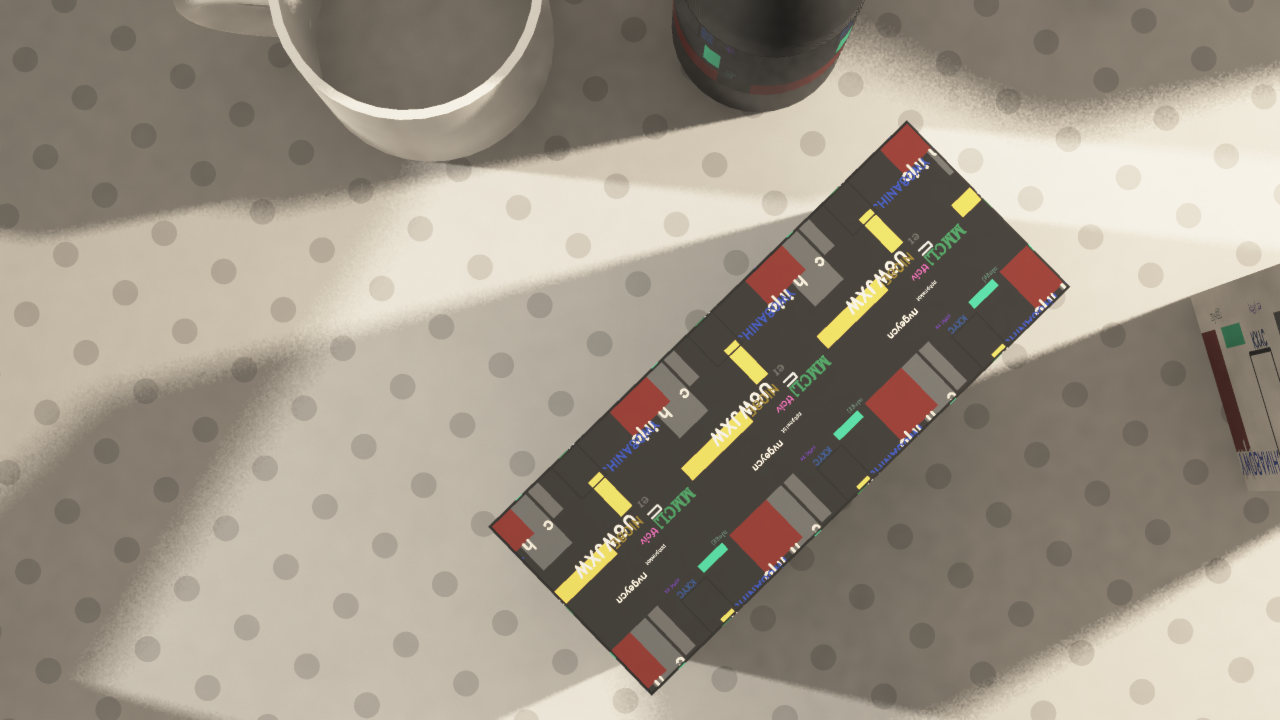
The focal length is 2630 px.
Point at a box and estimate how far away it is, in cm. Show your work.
Location: (779, 407)
Edges: (570, 611), (987, 203)
Span in the image = √((987 - 570)² + (611 - 203)²) = 583 px
True span ≈ 15.7 cm
Depth = focal length × true span / span in the image = 2630 × 15.7 / 583 = 70.8 cm
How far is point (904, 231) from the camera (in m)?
0.71
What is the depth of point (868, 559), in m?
0.90
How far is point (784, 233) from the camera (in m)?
0.91
